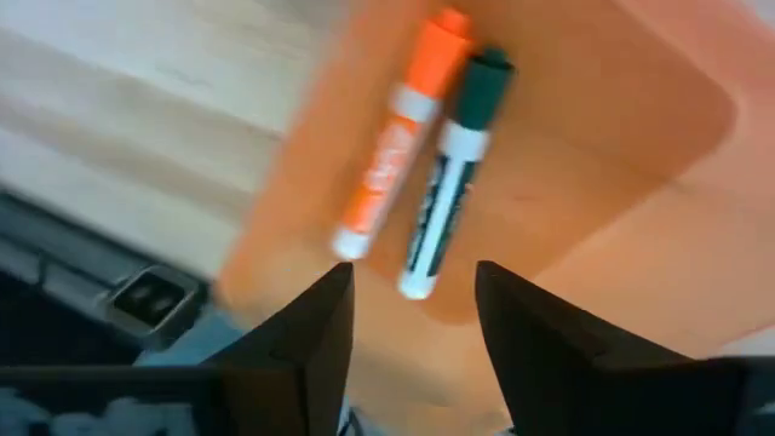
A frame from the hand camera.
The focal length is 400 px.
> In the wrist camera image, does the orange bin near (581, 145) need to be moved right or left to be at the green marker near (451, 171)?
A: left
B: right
A
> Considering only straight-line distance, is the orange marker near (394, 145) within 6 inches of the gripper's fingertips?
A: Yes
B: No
A
